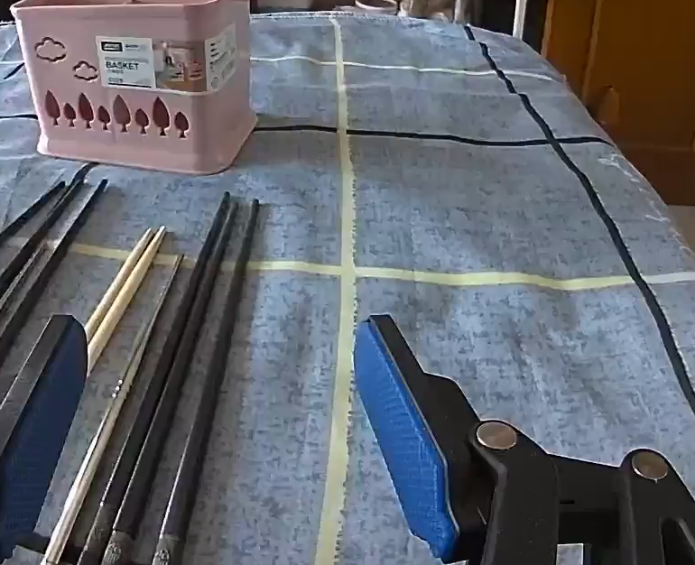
* **the blue checked tablecloth at 491,214 distance from the spot at 320,552:** 207 mm.
* **nearer to lens (the spot at 676,0 / the blue checked tablecloth at 491,214):** The blue checked tablecloth at 491,214.
* **viewer distance to the pink utensil basket at 143,65:** 290 mm.
* **the spot at 340,254 z distance from camera:** 278 mm.
* **depth of the spot at 320,552:** 164 mm.
* **which farther the spot at 122,126 or the spot at 599,153:** The spot at 599,153.
